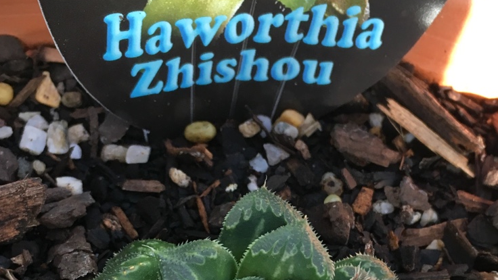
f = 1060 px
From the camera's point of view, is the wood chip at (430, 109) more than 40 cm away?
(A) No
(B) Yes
A

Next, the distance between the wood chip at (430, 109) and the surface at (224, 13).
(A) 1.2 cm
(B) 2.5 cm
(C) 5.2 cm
C

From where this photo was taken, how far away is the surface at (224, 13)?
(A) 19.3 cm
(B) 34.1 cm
A

